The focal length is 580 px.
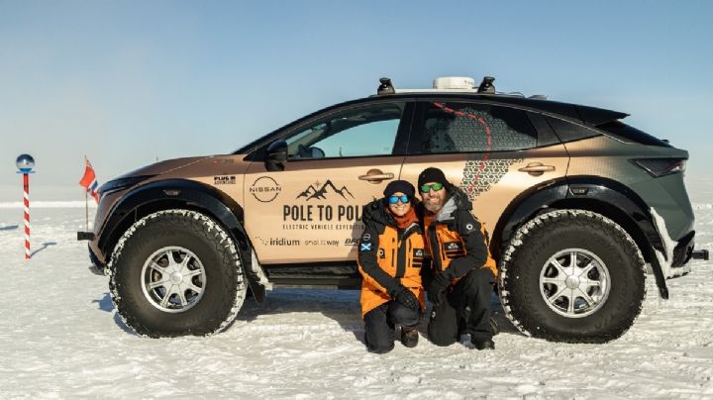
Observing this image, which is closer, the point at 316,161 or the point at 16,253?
the point at 316,161

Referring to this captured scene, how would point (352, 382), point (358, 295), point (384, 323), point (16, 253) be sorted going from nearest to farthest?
point (352, 382)
point (384, 323)
point (358, 295)
point (16, 253)

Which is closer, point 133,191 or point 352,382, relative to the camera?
point 352,382

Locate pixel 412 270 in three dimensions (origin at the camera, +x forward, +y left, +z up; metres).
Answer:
(4.05, -0.39, -0.50)

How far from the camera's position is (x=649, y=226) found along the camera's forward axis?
154 inches

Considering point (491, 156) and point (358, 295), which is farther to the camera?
point (358, 295)

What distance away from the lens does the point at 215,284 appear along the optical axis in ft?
13.7

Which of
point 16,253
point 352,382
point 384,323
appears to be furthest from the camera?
point 16,253

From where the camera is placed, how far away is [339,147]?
4.32 m

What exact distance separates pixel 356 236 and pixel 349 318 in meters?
1.06

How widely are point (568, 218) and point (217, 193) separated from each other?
2.51 meters

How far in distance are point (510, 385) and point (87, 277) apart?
227 inches

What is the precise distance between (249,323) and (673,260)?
10.5 feet

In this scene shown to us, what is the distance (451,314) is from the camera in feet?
13.3

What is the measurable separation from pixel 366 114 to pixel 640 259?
7.12 ft

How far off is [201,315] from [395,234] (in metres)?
1.52

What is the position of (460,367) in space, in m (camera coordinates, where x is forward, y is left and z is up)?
(3.49, -0.63, -1.01)

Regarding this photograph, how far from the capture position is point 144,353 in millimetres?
3834

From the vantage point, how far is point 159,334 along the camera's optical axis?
4.21 metres

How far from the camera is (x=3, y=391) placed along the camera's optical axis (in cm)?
316

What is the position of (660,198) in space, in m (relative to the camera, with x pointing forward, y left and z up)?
(3.91, -2.05, 0.01)

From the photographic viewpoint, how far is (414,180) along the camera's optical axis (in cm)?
410

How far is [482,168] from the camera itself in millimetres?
4059
